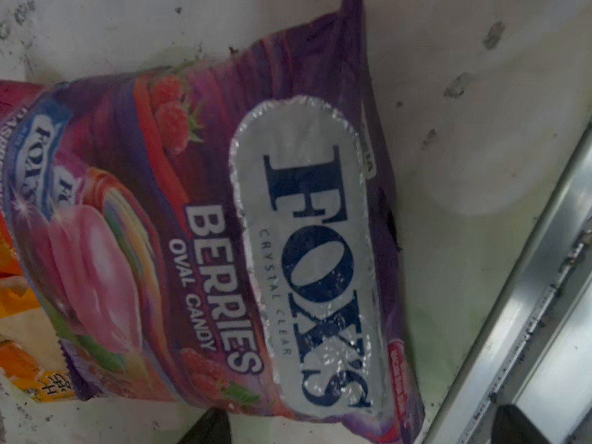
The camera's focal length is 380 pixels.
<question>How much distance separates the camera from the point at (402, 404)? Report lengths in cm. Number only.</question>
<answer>12.3</answer>
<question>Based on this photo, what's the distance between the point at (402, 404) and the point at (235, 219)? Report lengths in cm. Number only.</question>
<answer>7.9</answer>
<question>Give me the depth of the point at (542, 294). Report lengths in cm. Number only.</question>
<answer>11.1</answer>
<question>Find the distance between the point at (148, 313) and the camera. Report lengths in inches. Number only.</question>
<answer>5.1</answer>
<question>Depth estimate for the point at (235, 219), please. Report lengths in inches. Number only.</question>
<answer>4.2</answer>
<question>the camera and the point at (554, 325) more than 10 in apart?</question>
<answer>no</answer>
